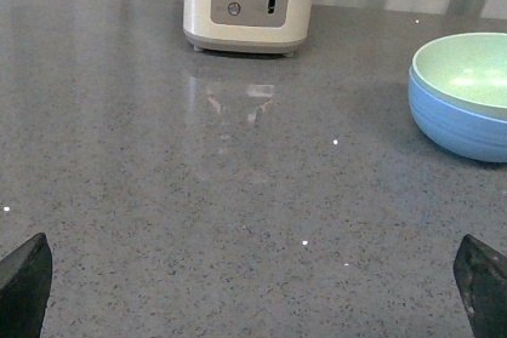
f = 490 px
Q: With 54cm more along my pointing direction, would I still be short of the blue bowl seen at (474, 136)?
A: nope
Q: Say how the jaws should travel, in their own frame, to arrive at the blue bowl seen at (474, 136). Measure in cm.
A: 20.5cm to the right / 11.0cm down / 25.4cm forward
